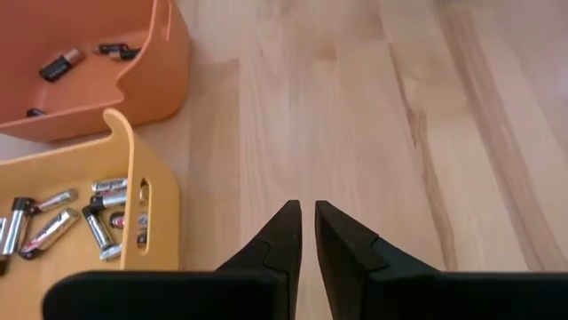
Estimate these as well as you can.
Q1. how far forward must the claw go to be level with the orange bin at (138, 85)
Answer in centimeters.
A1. 12.5 centimeters

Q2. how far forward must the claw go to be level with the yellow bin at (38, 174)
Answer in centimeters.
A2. 12.3 centimeters

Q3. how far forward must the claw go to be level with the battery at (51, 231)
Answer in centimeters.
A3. 10.6 centimeters

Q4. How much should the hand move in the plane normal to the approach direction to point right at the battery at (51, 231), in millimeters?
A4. 206 millimeters to the left / 79 millimeters down

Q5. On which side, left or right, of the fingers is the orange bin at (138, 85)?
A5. Left

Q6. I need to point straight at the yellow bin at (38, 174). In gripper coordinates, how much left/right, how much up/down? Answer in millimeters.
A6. 218 millimeters to the left / 35 millimeters down

